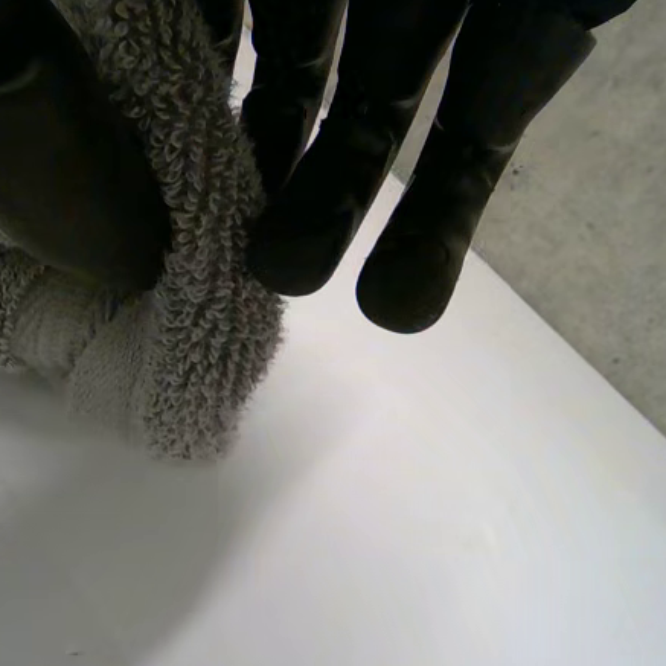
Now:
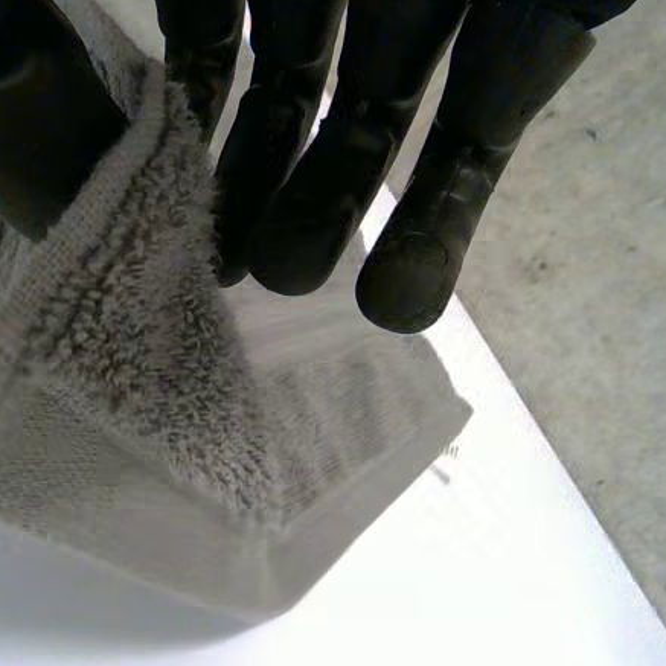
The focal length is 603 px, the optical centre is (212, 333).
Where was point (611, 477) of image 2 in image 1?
[625, 353]
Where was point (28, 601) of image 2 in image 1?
[125, 568]
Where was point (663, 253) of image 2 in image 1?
[625, 132]
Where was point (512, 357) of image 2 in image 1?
[508, 264]
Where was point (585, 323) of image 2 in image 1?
[568, 216]
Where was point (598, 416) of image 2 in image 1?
[600, 300]
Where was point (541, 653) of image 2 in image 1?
[582, 524]
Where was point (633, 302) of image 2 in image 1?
[607, 185]
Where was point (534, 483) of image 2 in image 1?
[551, 377]
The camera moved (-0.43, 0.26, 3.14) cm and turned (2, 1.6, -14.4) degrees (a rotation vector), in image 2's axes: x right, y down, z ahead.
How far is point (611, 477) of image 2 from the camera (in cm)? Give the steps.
In image 1: (625, 353)
Lens distortion: small
With the camera's turn undone = (625, 353) rotated by (-2, -1.6, 14.4) degrees = (583, 472)
Shift in x = 583 - 611 = -28 px
Pixels from centre = 583 - 212 = 371 px
Depth = (focal length · move right - pixels from centre · move ahead) / shift = (603 · (-0.43) - 371 · 3.14) / (-28) = (-259.29 - 1164.94) / (-28) = -1424.23 / (-28) = 50.9 cm
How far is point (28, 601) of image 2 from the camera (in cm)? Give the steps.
In image 1: (125, 568)
Lens distortion: small
With the camera's turn undone = (125, 568) rotated by (-2, -1.6, 14.4) degrees = (47, 562)
Shift in y = 562 - 601 = -39 px
Pixels from centre = 562 - 333 = 229 px
Depth = (focal length · move down - pixels from centre · move ahead) / shift = (603 · 0.26 - 229 · 3.14) / (-39) = (156.78 - 719.06) / (-39) = -562.28 / (-39) = 14.4 cm
